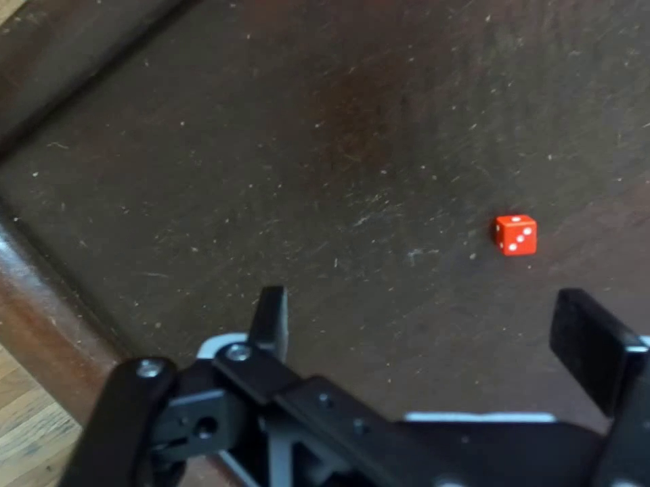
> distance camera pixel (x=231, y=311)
271 mm
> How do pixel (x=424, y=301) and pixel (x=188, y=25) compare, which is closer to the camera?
pixel (x=188, y=25)
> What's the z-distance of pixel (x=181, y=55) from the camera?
232 mm
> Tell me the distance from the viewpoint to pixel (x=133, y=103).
240 mm
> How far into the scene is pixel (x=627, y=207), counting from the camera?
246 mm
